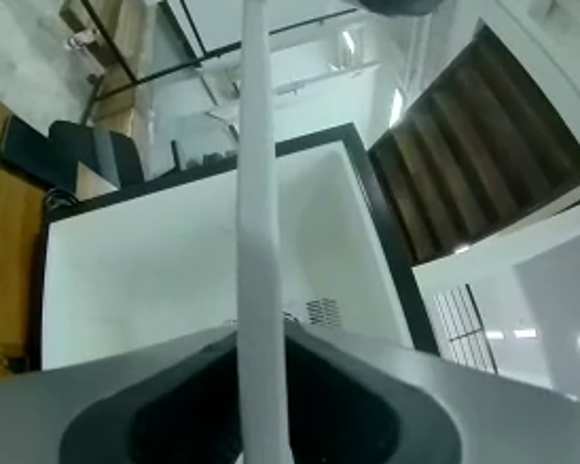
**dist the surface at [392, 153] to the surface at [441, 270]? Answer in m. Answer in a sentence.**
The direct distance between the surface at [392, 153] and the surface at [441, 270] works out to 1.82 m.

**Depth of the surface at [56, 20] from the viewer? Answer in m. Answer in a sentence.**
From where the picture was taken, the surface at [56, 20] is about 1.44 m away.

**Checking: how far is the surface at [441, 270] from my camera right now? Answer in m. Answer in a sentence.**
From the viewpoint of this photo, the surface at [441, 270] is 1.39 m away.

**When you look at this photo, can you tell me which of the two, the surface at [392, 153] or the surface at [487, 193], is positioned farther away from the camera that took it? Answer in a sentence.**
For the surface at [392, 153] versus the surface at [487, 193], the deeper object is the surface at [392, 153].

**Of the surface at [136, 75] and the surface at [555, 229], is the latter farther from the camera? Write 1 for yes and 0 for no.**
0

**Estimate how far from the lens the surface at [545, 132] is. Answer in m. Answer in a sentence.**
In camera coordinates, the surface at [545, 132] has a depth of 1.67 m.

